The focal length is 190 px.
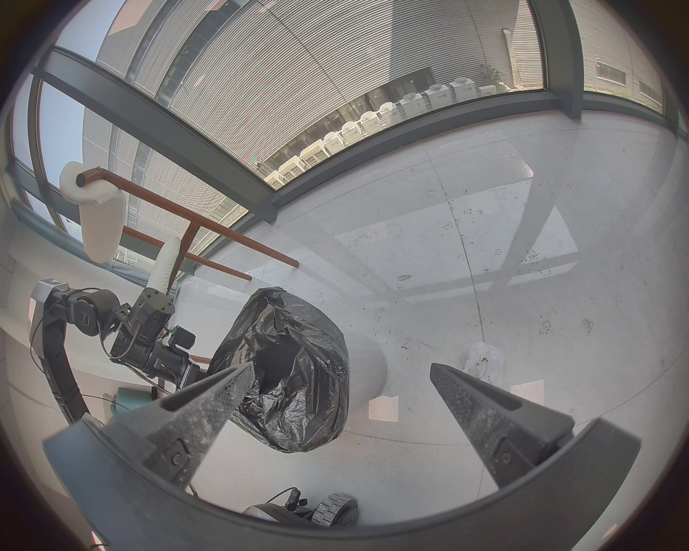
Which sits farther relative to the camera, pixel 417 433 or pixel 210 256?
pixel 210 256

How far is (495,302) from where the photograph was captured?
332 mm

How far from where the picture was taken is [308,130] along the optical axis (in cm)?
67.1

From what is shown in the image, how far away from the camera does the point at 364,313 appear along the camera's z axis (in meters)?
0.498

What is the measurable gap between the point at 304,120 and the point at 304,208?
39.2 cm

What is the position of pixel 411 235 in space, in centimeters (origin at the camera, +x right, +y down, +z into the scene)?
(19.3, -11.4, 50.3)

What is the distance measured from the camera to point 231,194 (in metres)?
0.746

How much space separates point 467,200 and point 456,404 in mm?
553

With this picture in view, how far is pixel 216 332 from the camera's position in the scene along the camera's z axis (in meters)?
0.945

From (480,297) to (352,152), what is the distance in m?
0.761

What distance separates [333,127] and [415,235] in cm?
59.6

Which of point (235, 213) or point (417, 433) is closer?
point (417, 433)

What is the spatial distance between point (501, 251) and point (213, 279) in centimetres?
161.7

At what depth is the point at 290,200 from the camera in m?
0.939

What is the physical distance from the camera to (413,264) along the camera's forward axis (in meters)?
0.472

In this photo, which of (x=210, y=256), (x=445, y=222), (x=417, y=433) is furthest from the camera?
(x=210, y=256)

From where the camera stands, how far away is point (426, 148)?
589 mm

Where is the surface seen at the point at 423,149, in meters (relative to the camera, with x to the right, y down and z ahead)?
(0.308, -0.482, 0.590)

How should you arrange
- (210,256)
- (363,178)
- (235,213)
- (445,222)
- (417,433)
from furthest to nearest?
(210,256)
(235,213)
(363,178)
(445,222)
(417,433)

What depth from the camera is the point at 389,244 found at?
52.8 centimetres

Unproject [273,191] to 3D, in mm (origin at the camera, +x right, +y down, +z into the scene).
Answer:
(-397, -480, 959)

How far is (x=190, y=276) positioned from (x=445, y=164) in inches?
99.50

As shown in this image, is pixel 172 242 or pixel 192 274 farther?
pixel 192 274
